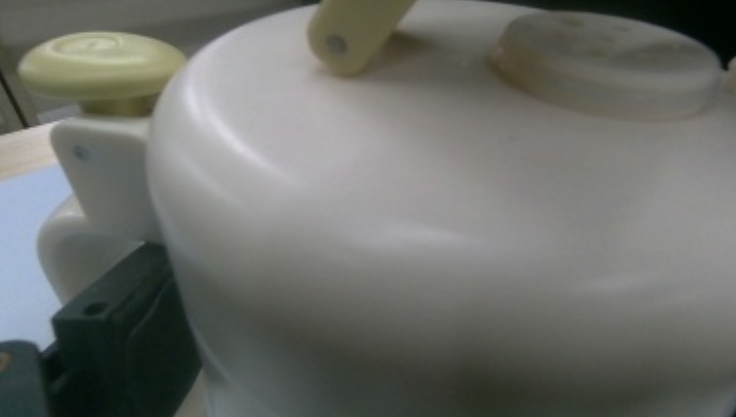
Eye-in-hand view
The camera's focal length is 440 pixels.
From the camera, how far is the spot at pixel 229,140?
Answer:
1.6 in
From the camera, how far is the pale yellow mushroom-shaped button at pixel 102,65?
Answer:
2.2 in
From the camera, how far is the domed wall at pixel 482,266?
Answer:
1.2 in
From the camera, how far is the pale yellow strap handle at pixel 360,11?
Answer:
1.6 in
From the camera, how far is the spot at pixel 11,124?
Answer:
45.0 in
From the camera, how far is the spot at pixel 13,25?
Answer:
41.6 in
